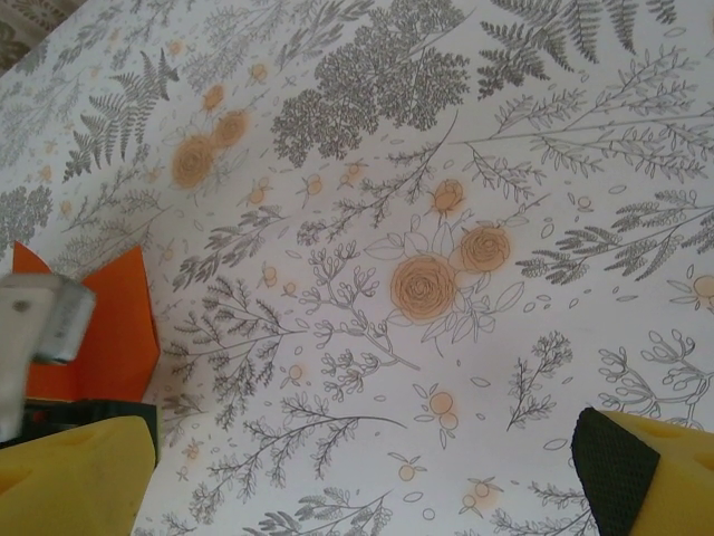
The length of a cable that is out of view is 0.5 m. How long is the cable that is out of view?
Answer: 0.5 m
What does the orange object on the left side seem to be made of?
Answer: It seems to be made of paper or thin card.
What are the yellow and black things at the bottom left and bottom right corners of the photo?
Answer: The gripper's fingers
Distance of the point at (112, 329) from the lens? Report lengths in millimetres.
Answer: 348 mm
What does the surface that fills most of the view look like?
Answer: It is a whitish surface printed with grey leaves, ferns and orange-tinted flowers.
